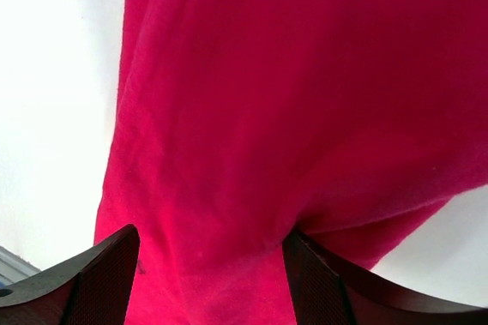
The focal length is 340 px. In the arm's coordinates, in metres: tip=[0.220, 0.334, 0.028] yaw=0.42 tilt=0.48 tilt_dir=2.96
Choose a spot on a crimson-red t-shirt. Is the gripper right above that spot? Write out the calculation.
Crimson-red t-shirt: at (319, 109)
Spot straight below the gripper: (208, 231)
Gap right in the picture: about 0.037 m
Gap up in the picture: about 0.060 m
Picture right, in the arm's axes = (cos(yaw), sin(yaw)) = (cos(0.42), sin(0.42)) = (0.913, 0.408)
Picture up, in the arm's axes = (-sin(yaw), cos(yaw)) = (-0.408, 0.913)
Move = gap right * picture right + gap up * picture up = 0.037 * (0.913, 0.408) + 0.060 * (-0.408, 0.913) = (0.009, 0.070) m
New position = tip + move = (0.220, 0.334) + (0.009, 0.070) = (0.229, 0.404) m
Length of the move = sqrt(0.009^2 + 0.070^2) = 0.071 m
Lined up (within 0.02 m)? 0.071 >= 0.02, so no
